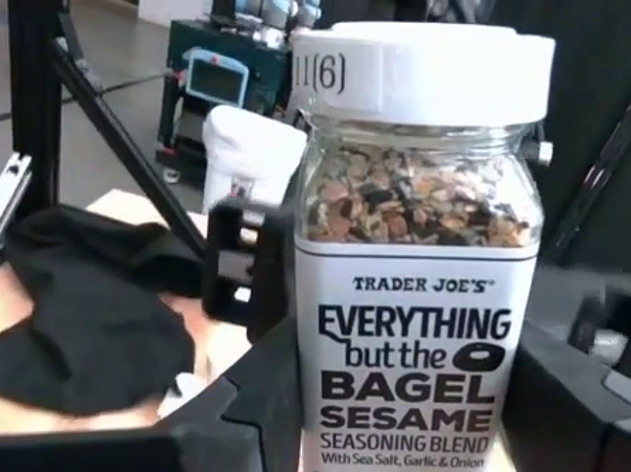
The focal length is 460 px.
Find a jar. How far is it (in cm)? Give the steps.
Pixel: (417, 203)
Opposite edges: (295, 266), (533, 266)
Span in pixels = 533 - 295 = 238 px
Real span ~ 4.0 cm
Depth = focal length * real span / span in pixels = 460 * 4.0 / 238 = 7.7 cm
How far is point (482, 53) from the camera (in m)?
0.064
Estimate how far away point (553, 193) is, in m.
1.256
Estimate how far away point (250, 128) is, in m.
2.035
